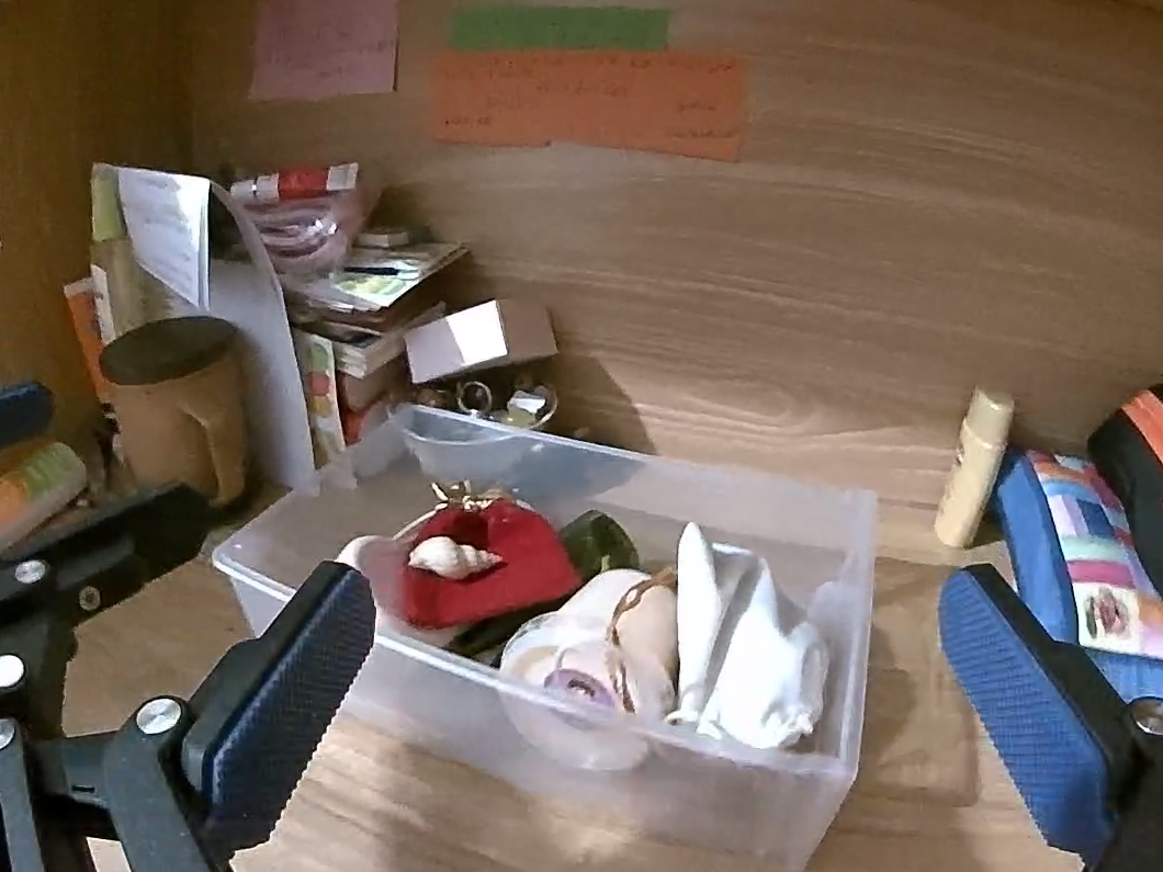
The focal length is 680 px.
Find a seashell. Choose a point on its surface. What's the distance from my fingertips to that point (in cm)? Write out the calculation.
Where the fingertips would meet: pixel (657, 569), depth ~ 12.9 cm
Seashell: pixel (452, 557), depth ~ 27.9 cm
Forward = object depth - fingertip depth = 27.9 - 12.9 = 15.0 cm
Right of the fingertips ~ -8.8 cm
Down from the fingertips ~ 4.0 cm
Straight-line distance = sqrt(forward**2 + right**2 + down**2) = sqrt(15.0**2 + (-8.8)**2 + 4.0**2) = 17.8 cm
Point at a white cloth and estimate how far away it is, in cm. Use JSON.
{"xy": [753, 653], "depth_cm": 22.9}
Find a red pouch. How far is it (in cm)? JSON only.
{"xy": [500, 587], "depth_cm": 27.5}
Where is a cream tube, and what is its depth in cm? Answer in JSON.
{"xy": [972, 465], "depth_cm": 36.8}
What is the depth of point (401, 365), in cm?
41.6
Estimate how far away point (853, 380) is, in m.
0.42
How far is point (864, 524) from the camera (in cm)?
28.9
